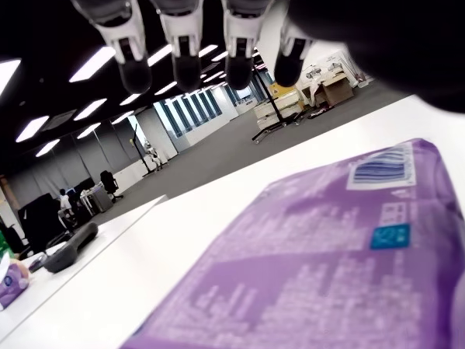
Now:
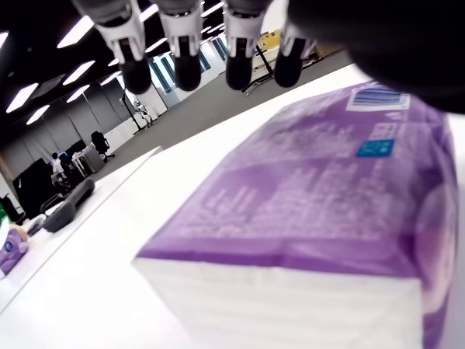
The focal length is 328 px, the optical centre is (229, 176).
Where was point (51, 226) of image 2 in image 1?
[52, 267]
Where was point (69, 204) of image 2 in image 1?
[70, 247]
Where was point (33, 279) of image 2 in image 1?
[31, 318]
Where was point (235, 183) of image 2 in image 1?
[229, 279]
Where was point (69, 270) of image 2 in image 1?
[66, 315]
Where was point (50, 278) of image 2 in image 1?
[47, 320]
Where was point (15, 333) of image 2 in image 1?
out of view
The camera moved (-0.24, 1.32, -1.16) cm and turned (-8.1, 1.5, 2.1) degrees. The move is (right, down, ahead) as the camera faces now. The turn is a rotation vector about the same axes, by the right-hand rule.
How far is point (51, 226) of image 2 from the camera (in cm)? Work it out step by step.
Match in image 1: (52, 267)
Lens distortion: too large to triangulate
Depth: about 59.1 cm
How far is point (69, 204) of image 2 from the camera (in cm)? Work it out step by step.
Match in image 1: (70, 247)
Lens distortion: too large to triangulate
Depth: about 60.6 cm
